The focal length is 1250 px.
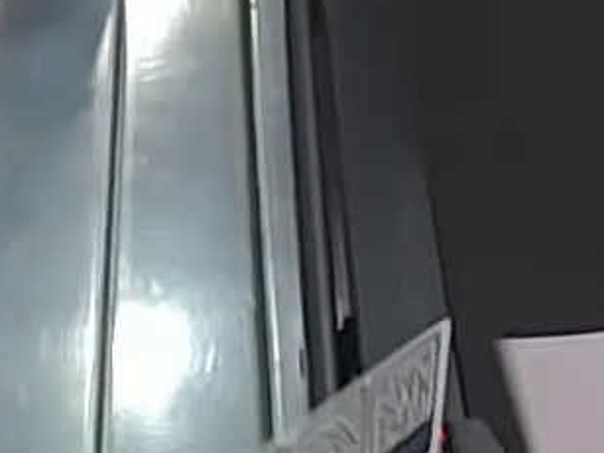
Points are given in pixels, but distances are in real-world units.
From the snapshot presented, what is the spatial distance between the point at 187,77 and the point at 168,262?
0.190m

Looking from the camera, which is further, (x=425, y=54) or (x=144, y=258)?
(x=425, y=54)

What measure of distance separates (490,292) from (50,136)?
474 millimetres

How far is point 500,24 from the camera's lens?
120.9cm

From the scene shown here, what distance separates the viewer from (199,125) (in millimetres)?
920

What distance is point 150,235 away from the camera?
0.841m

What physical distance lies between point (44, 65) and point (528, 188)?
1.545 feet

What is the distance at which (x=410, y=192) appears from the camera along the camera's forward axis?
1.234 m

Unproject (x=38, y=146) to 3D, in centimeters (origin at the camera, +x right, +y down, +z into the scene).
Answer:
(-19.0, -5.7, 90.1)

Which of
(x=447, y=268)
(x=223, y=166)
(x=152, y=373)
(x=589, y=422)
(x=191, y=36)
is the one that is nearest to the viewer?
(x=589, y=422)

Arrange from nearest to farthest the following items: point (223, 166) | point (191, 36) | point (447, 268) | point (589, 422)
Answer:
point (589, 422)
point (223, 166)
point (191, 36)
point (447, 268)

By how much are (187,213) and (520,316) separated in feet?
1.415

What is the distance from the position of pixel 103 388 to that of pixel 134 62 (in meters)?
0.311

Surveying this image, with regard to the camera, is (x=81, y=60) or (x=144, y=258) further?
(x=81, y=60)

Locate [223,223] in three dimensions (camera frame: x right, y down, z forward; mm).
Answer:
(-53, -2, 845)

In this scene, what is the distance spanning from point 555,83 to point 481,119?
7.9 centimetres

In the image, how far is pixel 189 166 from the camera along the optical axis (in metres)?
0.888

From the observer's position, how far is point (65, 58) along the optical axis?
971 mm

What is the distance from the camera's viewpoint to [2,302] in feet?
2.638

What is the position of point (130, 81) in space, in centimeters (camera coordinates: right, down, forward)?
(-13.0, -11.0, 95.4)

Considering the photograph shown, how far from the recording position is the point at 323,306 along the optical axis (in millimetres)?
710

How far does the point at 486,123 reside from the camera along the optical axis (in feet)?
3.961
